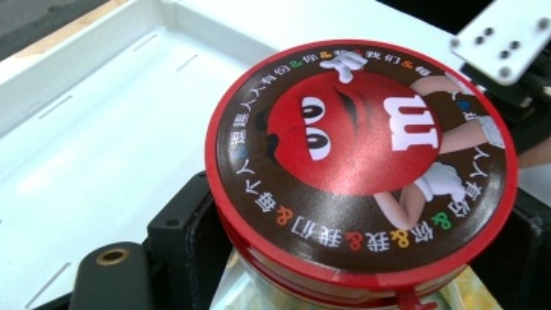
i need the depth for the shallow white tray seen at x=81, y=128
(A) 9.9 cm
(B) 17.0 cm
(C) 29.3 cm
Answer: (C)
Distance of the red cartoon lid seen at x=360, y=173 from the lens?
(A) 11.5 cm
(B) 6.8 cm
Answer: (B)
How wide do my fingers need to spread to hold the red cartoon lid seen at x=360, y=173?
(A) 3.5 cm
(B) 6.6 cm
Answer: (B)
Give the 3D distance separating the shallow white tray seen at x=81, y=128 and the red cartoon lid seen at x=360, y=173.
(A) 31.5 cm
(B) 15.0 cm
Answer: (A)
